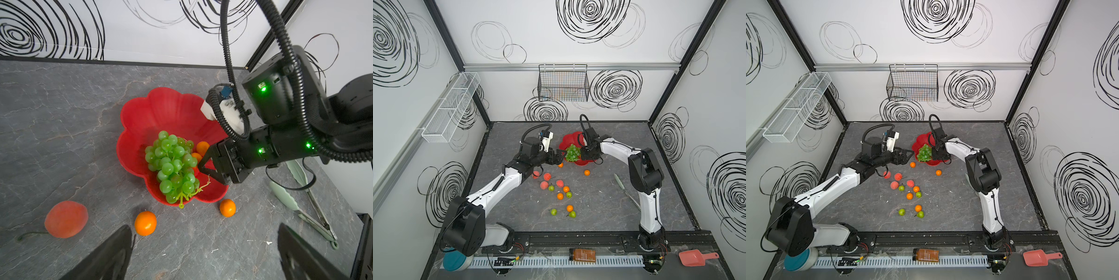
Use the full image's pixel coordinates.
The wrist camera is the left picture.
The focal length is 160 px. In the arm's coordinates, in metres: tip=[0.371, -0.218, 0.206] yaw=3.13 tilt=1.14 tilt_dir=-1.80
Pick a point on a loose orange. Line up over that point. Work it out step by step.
Loose orange: pixel (145, 223)
Going straight down, the gripper lands at: (149, 251)
Error right in the image ≈ -0.015 m
Error up in the image ≈ 0.033 m
Image right, in the arm's axes = (cos(yaw), sin(yaw)) = (cos(3.13), sin(3.13)) = (-1.000, 0.012)
Image up, in the arm's axes = (-sin(yaw), cos(yaw)) = (-0.012, -1.000)
Move = error right × image right + error up × image up = -0.015 × (-1.000, 0.012) + 0.033 × (-0.012, -1.000) = (0.015, -0.033) m
New position = tip + move = (0.371, -0.218) + (0.015, -0.033) = (0.386, -0.251) m
Distance to move = √(0.015² + (-0.033)²) = 0.036 m
Already lined up (within 0.02 m)? 0.036 ≥ 0.02, so no
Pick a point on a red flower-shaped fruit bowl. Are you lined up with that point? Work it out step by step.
Red flower-shaped fruit bowl: pixel (162, 108)
Going straight down, the gripper lands at: (149, 251)
Error right in the image ≈ -0.026 m, ignoring height (the point only appears right of the landing spot because of the viewpoint)
Error up in the image ≈ 0.256 m
Image right, in the arm's axes = (cos(yaw), sin(yaw)) = (cos(3.13), sin(3.13)) = (-1.000, 0.012)
Image up, in the arm's axes = (-sin(yaw), cos(yaw)) = (-0.012, -1.000)
Move = error right × image right + error up × image up = -0.026 × (-1.000, 0.012) + 0.256 × (-0.012, -1.000) = (0.023, -0.256) m
New position = tip + move = (0.371, -0.218) + (0.023, -0.256) = (0.394, -0.474) m
Distance to move = √(0.023² + (-0.256)²) = 0.257 m
Lined up (within 0.02 m)? 0.257 ≥ 0.02, so no
